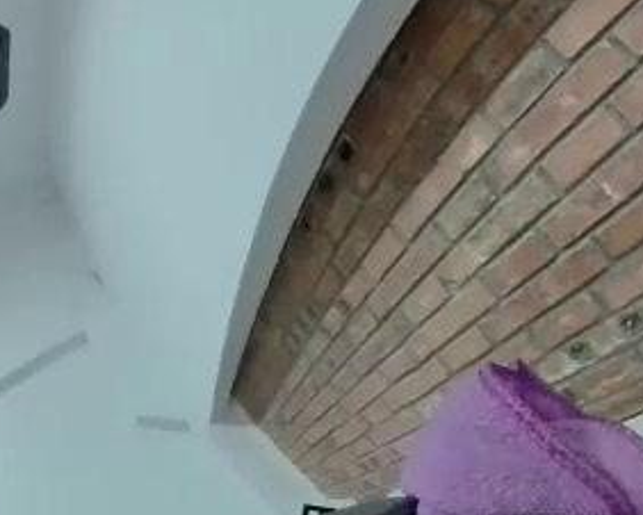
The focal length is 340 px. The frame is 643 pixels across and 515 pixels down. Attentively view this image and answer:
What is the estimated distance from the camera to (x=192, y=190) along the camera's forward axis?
76.2 cm

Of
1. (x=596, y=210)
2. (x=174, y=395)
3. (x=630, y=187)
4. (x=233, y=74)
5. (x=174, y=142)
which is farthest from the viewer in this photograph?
(x=174, y=395)

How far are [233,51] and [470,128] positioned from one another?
38.6 cm

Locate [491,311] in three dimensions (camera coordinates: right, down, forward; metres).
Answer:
(0.273, 0.083, 0.509)

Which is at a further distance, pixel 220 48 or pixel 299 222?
pixel 299 222

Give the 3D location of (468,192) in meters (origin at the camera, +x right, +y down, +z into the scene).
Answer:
(0.214, -0.105, 0.489)

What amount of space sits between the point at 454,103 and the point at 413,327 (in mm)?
404

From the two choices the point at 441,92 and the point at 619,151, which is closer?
the point at 619,151

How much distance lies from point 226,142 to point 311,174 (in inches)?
6.11

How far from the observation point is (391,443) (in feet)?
2.712

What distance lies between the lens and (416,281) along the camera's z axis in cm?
60.8

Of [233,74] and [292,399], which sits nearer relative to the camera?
[233,74]

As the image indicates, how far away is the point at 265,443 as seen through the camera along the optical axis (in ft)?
4.641

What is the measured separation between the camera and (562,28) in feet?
1.094

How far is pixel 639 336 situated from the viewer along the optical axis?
1.094 feet

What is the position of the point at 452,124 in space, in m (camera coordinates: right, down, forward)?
(0.180, -0.203, 0.479)

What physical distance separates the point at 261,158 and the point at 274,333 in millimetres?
592

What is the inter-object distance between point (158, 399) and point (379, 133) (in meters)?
1.440

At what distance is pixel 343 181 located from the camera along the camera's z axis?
664 millimetres

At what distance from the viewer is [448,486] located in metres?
0.071

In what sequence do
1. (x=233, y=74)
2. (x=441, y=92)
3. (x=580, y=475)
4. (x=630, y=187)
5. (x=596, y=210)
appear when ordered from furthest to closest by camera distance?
(x=233, y=74) → (x=441, y=92) → (x=596, y=210) → (x=630, y=187) → (x=580, y=475)

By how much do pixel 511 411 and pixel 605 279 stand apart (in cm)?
44.3

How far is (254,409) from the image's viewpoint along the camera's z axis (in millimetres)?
1389
